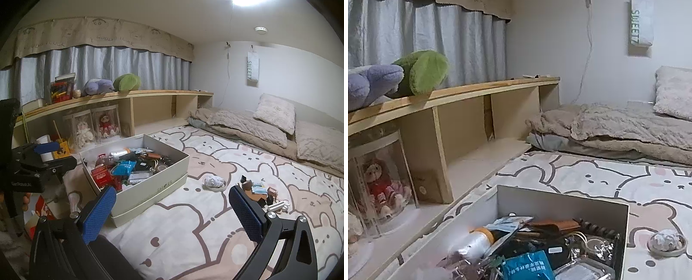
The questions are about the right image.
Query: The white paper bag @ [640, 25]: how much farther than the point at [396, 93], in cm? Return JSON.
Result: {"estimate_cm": 64.2}
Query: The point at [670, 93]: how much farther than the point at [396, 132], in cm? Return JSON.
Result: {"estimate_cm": 49.4}
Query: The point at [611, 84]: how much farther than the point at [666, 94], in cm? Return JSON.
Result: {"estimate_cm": 32.5}
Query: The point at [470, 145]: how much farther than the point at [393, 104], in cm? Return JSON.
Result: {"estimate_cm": 70.9}
